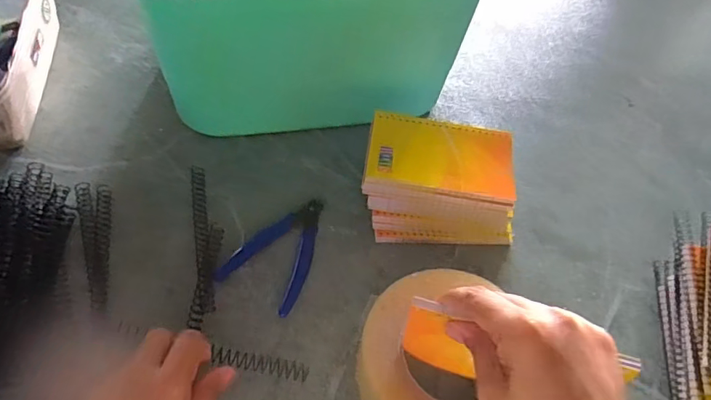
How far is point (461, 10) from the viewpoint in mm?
448

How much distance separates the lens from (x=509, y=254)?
1.522 feet

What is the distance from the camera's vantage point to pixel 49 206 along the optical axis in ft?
1.410

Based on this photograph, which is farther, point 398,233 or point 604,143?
point 604,143

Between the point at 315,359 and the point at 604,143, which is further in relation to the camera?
the point at 604,143

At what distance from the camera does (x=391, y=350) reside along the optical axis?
1.155ft

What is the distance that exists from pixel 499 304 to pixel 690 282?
257mm

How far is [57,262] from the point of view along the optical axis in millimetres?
408

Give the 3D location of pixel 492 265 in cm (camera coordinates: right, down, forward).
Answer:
(12.6, 6.0, 45.4)

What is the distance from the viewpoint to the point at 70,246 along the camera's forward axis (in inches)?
16.48

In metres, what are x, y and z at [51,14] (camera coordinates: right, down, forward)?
(-0.344, -0.210, 0.561)

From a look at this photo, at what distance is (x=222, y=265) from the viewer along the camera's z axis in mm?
427

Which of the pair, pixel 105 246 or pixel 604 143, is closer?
pixel 105 246

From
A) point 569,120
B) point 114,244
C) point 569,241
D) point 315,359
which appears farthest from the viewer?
point 569,120

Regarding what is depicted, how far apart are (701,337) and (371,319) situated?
0.820 feet

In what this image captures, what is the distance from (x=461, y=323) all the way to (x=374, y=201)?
7.04 inches

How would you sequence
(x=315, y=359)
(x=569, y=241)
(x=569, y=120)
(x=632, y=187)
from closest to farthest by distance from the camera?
1. (x=315, y=359)
2. (x=569, y=241)
3. (x=632, y=187)
4. (x=569, y=120)

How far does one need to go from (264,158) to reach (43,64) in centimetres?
26.1

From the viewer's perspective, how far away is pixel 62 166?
0.467 meters

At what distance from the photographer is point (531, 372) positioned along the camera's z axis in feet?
0.776

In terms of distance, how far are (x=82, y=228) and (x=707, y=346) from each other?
50.8 cm

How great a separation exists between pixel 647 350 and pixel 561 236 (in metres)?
0.120

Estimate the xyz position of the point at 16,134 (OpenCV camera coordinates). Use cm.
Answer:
(-32.3, -6.3, 47.2)
